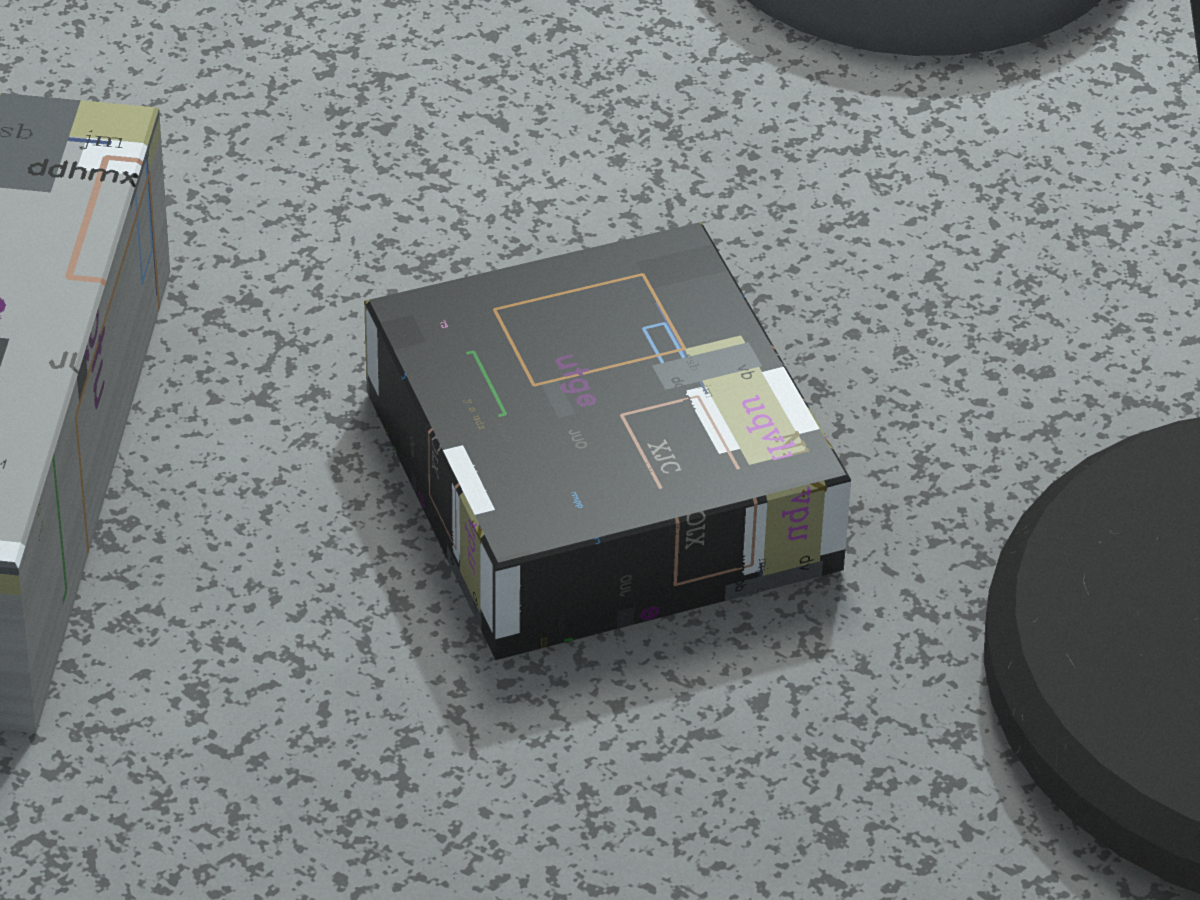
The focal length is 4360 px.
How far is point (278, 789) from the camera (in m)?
0.811
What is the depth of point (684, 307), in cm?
86.8
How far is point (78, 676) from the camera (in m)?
0.830
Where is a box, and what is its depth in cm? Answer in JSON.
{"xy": [604, 439], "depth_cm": 84.1}
